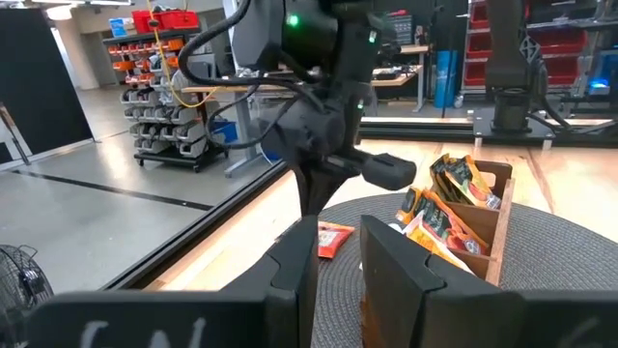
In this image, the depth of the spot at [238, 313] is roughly 3.4 cm.
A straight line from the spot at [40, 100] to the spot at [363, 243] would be 469.4 cm long.
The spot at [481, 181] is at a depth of 33.9 cm.
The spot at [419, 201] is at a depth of 28.5 cm.
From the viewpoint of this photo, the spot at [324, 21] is 24.1 cm away.
